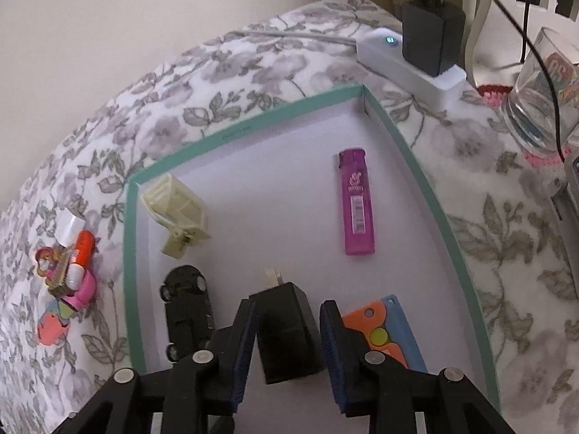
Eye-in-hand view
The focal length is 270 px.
Query: distance the black adapter at <437, 46> and the purple lighter at <358, 226>
A rough figure will do.
Result: 6 inches
Query: If I'm looking through this camera, how far away is the black adapter at <437, 46>? A rough figure will do.
Result: 6 inches
Query: Depth estimate for the purple lighter at <358, 226>, please. A rough figure will do.
Result: 7 inches
Query: width check, the purple lighter at <358, 226> vs 1.4 inches: is it wider
Reply YES or NO.
Result: NO
